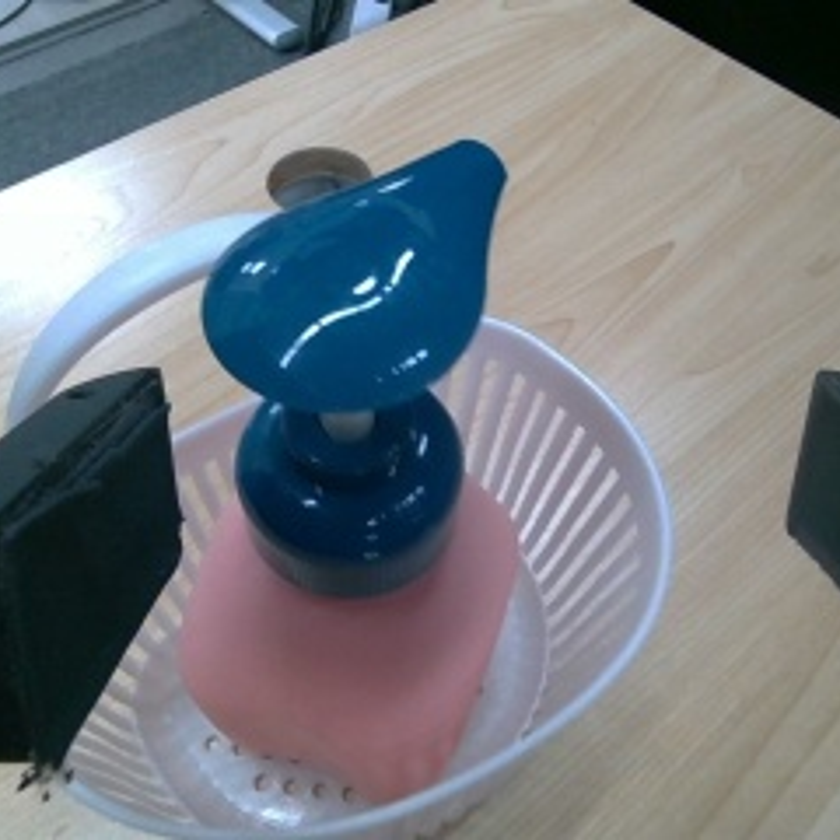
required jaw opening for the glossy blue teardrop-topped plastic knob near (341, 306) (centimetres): 3.6
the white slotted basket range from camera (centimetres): 20.1
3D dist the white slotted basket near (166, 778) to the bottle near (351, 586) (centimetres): 12.1
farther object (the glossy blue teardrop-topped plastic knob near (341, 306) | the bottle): bottle
